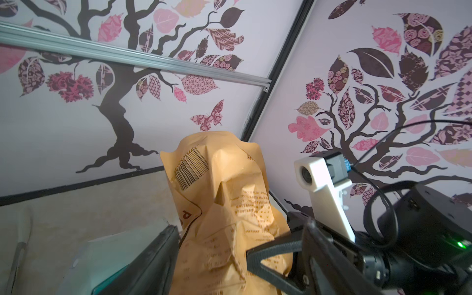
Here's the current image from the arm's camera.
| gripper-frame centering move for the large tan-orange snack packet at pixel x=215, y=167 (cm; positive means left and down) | [2.5, 2.4] |
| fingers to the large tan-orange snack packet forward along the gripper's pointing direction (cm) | 9.6 |
